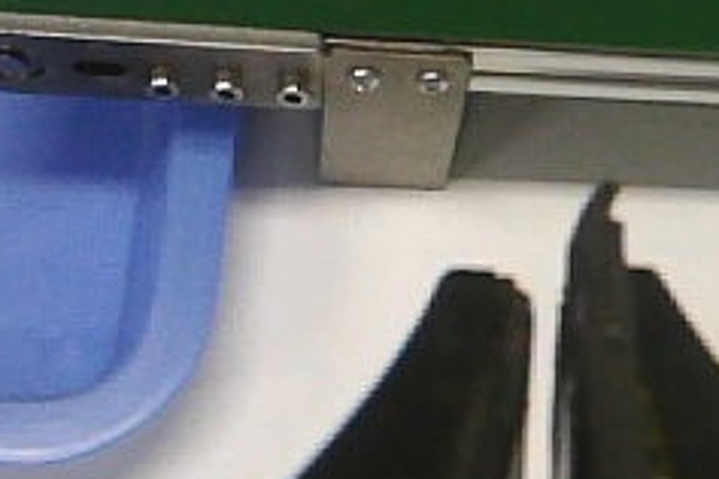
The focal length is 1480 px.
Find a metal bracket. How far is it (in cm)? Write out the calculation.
Position in the image: (395, 101)
Endpoints: (326, 111), (459, 120)
Span in the image = √((459 - 326)² + (120 - 111)²) = 133 px
True span ≈ 3.2 cm
Depth = focal length · true span / span in the image = 1480 · 3.2 / 133 = 35.6 cm
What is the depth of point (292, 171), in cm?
38.9
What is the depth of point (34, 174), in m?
0.372
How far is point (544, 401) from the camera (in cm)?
37.5
